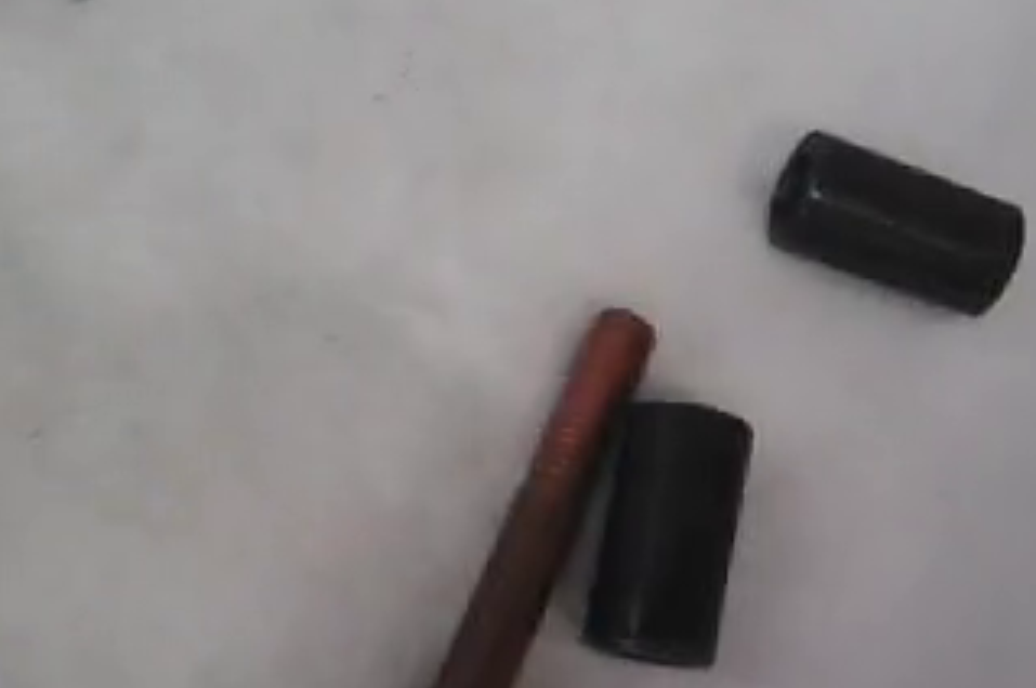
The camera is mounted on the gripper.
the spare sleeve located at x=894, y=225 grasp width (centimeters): 1.5
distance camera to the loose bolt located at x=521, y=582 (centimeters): 19.4
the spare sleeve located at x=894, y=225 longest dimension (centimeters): 3.5
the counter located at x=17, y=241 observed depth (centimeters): 18.3
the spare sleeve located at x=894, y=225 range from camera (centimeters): 20.5
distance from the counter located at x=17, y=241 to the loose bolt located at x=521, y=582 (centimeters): 6.9
